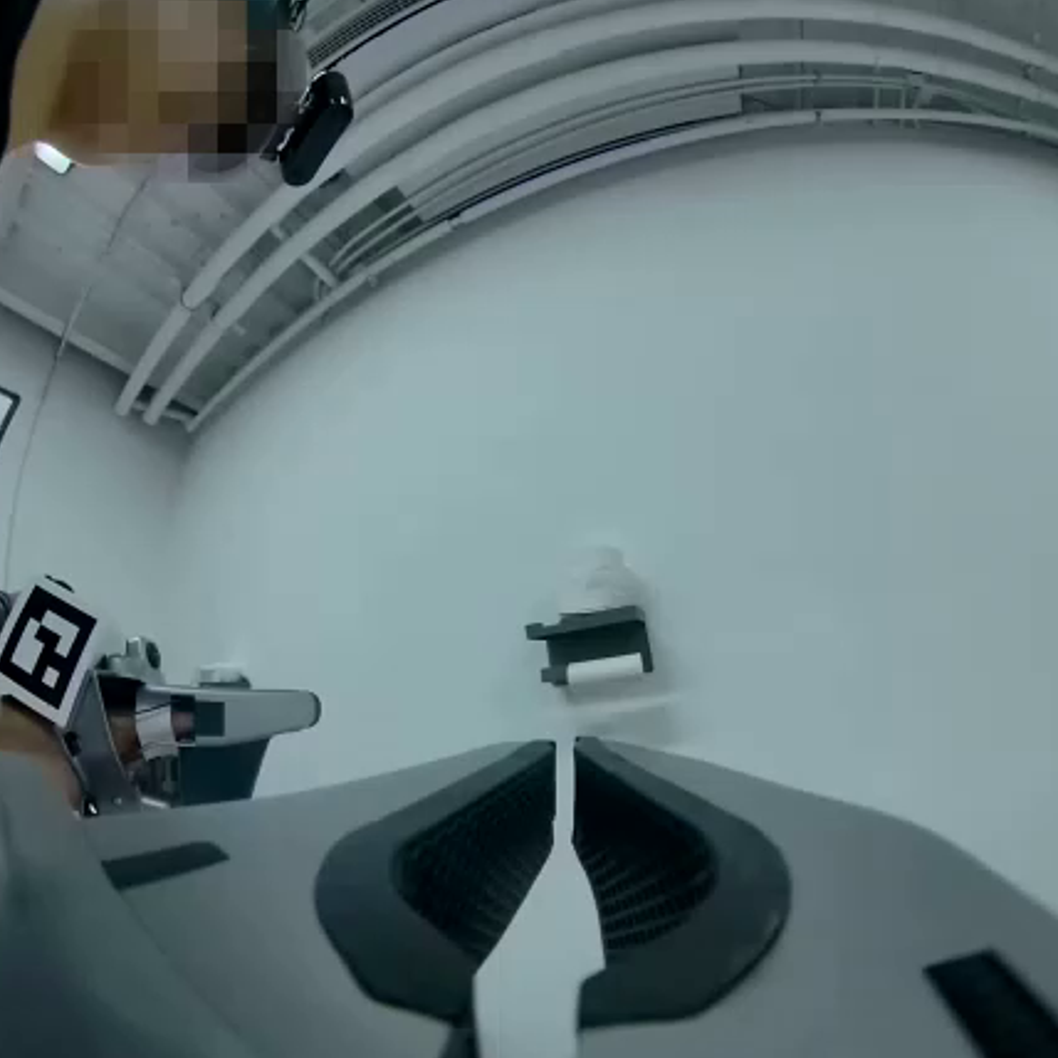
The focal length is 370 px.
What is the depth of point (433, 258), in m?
1.091
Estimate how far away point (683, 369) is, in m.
0.662
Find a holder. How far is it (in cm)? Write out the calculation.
Location: (587, 646)
Edge pixels: (546, 653), (648, 635)
Apparent span = sqrt((648 - 546)**2 + (653 - 635)**2) = 104 px
Actual span ~ 16.8 cm
Depth = focal length * actual span / apparent span = 370 * 16.8 / 104 = 59.8 cm
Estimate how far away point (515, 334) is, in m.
0.832
